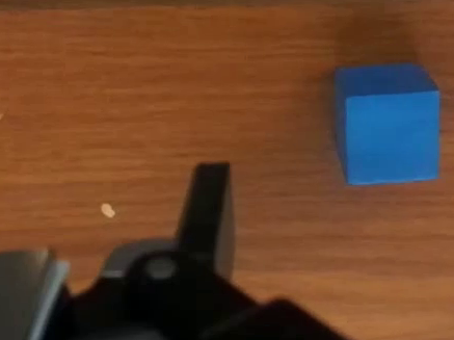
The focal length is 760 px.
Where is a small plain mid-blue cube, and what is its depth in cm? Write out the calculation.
Location: (391, 136)
Edges: (386, 63), (391, 183)
Size in pixels = √((391 − 386)² + (183 − 63)²) = 120 px
Real size ≈ 3.8 cm
Depth = focal length × real size / size in pixels = 760 × 3.8 / 120 = 24.1 cm
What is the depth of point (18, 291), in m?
0.104
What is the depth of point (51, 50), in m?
0.241
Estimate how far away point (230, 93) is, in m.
0.250
